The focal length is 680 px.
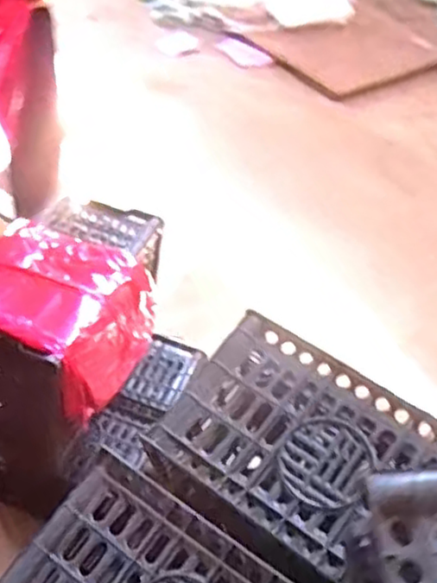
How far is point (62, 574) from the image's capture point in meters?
0.680

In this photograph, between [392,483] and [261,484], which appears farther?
[261,484]

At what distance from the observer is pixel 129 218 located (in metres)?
1.381

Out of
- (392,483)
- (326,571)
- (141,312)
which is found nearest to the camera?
(392,483)

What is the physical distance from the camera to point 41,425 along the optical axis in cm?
139.8

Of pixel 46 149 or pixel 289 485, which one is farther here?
pixel 46 149

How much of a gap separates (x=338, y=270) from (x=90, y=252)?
1457 millimetres

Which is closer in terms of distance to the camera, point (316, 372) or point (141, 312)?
point (316, 372)

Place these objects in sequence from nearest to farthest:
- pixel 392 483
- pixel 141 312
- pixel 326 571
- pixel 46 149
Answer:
pixel 392 483, pixel 326 571, pixel 141 312, pixel 46 149

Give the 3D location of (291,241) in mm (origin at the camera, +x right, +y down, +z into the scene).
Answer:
(275, -190, 2659)

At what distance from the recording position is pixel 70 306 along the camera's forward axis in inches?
44.58

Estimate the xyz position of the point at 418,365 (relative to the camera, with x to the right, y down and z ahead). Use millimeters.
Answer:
(618, 233, 2187)

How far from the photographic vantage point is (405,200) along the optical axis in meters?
2.544

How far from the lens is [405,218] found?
2.504 m

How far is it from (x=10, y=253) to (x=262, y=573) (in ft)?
2.498

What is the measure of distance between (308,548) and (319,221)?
2.059 metres

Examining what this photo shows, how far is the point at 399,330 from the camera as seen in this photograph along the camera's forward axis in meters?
2.289

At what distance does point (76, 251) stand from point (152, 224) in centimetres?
21.1

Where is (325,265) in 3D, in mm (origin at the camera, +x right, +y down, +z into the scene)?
(385, -92, 2542)

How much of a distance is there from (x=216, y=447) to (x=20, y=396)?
0.692 m

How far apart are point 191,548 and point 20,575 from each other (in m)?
0.179

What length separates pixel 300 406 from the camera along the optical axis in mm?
762

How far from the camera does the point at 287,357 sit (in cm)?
79.8
